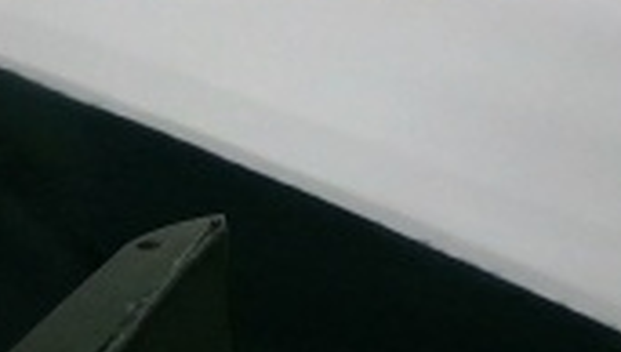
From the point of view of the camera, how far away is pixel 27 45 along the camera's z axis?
0.224m

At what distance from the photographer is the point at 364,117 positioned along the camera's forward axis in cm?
18.0

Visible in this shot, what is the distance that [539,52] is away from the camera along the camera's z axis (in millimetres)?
178

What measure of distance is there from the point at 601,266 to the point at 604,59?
53 mm

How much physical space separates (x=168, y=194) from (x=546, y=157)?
86mm

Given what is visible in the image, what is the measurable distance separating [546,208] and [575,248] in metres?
0.011

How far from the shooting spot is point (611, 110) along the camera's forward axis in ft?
0.535

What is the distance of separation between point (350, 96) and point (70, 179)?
7.1cm

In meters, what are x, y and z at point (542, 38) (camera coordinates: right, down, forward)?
(0.054, -0.032, 0.180)

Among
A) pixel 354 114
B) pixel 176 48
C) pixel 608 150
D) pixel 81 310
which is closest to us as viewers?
pixel 81 310

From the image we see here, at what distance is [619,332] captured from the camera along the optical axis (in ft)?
0.427

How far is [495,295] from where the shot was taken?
0.480ft

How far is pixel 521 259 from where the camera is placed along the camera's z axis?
0.488 feet

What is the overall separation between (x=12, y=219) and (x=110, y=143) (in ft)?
0.103

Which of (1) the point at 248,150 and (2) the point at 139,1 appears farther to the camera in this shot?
(2) the point at 139,1

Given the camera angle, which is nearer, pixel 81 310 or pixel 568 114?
pixel 81 310

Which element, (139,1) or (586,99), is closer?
(586,99)

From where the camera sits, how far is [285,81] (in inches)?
7.58

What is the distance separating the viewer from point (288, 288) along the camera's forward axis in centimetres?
17.1

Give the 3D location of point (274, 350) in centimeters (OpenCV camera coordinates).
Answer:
(-0.7, 3.7, 16.8)

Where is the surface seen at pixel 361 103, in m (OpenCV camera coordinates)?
(0.012, -0.017, 0.183)

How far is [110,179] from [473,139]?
0.285 ft

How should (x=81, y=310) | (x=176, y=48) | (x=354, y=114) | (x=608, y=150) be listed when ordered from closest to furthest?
(x=81, y=310) < (x=608, y=150) < (x=354, y=114) < (x=176, y=48)
